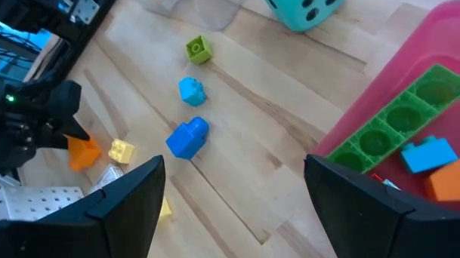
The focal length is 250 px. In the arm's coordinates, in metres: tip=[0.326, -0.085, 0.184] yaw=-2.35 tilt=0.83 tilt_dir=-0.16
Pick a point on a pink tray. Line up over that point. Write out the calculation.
Pink tray: at (421, 54)
Where the gripper would land: (321, 186)
Offset right in the image ~ 0.110 m
Offset up in the image ~ 0.127 m
Image right, in the arm's axes = (cos(yaw), sin(yaw)) = (cos(-2.35), sin(-2.35)) = (-0.703, -0.711)
Image up, in the arm's axes = (-sin(yaw), cos(yaw)) = (0.711, -0.703)
Move = offset right * image right + offset up * image up = 0.110 * (-0.703, -0.711) + 0.127 * (0.711, -0.703) = (0.013, -0.167) m
Goal = tip + move = (0.326, -0.085) + (0.013, -0.167) = (0.339, -0.252) m
Length of the move = sqrt(0.013**2 + (-0.167)**2) = 0.168 m
Already lined up (within 0.02 m)? 0.168 >= 0.02, so no
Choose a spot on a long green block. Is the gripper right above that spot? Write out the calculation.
Long green block: at (387, 117)
Where the gripper would land: (321, 186)
Offset right in the image ~ 0.069 m
Offset up in the image ~ 0.058 m
Image right, in the arm's axes = (cos(yaw), sin(yaw)) = (cos(-2.35), sin(-2.35)) = (-0.703, -0.711)
Image up, in the arm's axes = (-sin(yaw), cos(yaw)) = (0.711, -0.703)
Move = offset right * image right + offset up * image up = 0.069 * (-0.703, -0.711) + 0.058 * (0.711, -0.703) = (-0.007, -0.090) m
Goal = tip + move = (0.326, -0.085) + (-0.007, -0.090) = (0.319, -0.175) m
Length of the move = sqrt((-0.007)**2 + (-0.090)**2) = 0.090 m
Lined up (within 0.02 m)? 0.090 >= 0.02, so no
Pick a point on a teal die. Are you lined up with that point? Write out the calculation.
Teal die: at (305, 8)
Where the gripper would land: (321, 186)
Offset right in the image ~ 0.013 m (as if seen from straight overhead; perspective puts the point's pixel left of the landing spot)
Offset up in the image ~ 0.190 m
Image right, in the arm's axes = (cos(yaw), sin(yaw)) = (cos(-2.35), sin(-2.35)) = (-0.703, -0.711)
Image up, in the arm's axes = (-sin(yaw), cos(yaw)) = (0.711, -0.703)
Move = offset right * image right + offset up * image up = 0.013 * (-0.703, -0.711) + 0.190 * (0.711, -0.703) = (0.126, -0.143) m
Goal = tip + move = (0.326, -0.085) + (0.126, -0.143) = (0.452, -0.228) m
Length of the move = sqrt(0.126**2 + (-0.143)**2) = 0.191 m
Lined up (within 0.02 m)? 0.191 >= 0.02, so no
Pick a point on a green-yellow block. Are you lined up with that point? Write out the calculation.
Green-yellow block: at (197, 48)
Where the gripper would land: (321, 186)
Offset right in the image ~ -0.151 m
Offset up in the image ~ 0.210 m
Image right, in the arm's axes = (cos(yaw), sin(yaw)) = (cos(-2.35), sin(-2.35)) = (-0.703, -0.711)
Image up, in the arm's axes = (-sin(yaw), cos(yaw)) = (0.711, -0.703)
Move = offset right * image right + offset up * image up = -0.151 * (-0.703, -0.711) + 0.210 * (0.711, -0.703) = (0.255, -0.040) m
Goal = tip + move = (0.326, -0.085) + (0.255, -0.040) = (0.581, -0.125) m
Length of the move = sqrt(0.255**2 + (-0.040)**2) = 0.258 m
Lined up (within 0.02 m)? 0.258 >= 0.02, so no
